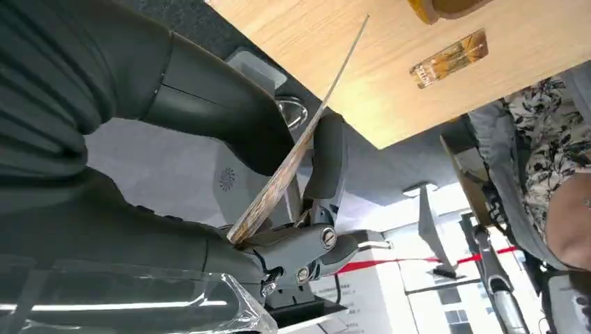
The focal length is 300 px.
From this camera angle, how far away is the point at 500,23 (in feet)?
1.047

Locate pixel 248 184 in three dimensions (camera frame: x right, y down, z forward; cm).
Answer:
(-16.8, 5.3, 106.7)

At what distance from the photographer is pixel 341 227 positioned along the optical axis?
15.864ft

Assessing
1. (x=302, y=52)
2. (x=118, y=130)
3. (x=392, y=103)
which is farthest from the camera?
(x=118, y=130)

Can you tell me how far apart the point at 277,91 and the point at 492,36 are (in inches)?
51.05

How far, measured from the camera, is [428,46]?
33.2 centimetres

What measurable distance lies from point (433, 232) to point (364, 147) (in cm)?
153.3

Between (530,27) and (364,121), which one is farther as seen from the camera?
(364,121)

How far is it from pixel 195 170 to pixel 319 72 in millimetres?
1935

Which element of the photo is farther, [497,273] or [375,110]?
[497,273]

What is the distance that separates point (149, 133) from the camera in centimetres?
164.7

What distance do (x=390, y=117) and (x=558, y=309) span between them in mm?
1431

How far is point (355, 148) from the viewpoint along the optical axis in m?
2.336

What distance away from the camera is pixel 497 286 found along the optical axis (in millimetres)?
1494

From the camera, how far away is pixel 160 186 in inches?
88.35

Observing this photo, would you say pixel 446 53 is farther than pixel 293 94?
No

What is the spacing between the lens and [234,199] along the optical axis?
3.554ft

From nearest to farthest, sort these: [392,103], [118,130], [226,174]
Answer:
[392,103], [226,174], [118,130]

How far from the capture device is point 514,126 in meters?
0.750

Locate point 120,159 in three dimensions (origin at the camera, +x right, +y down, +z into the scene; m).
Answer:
(-1.067, -0.057, 1.818)

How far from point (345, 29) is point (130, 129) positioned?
158.6 cm

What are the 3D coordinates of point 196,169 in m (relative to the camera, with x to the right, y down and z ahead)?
(-0.706, 0.002, 2.129)

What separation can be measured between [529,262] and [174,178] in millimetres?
2168
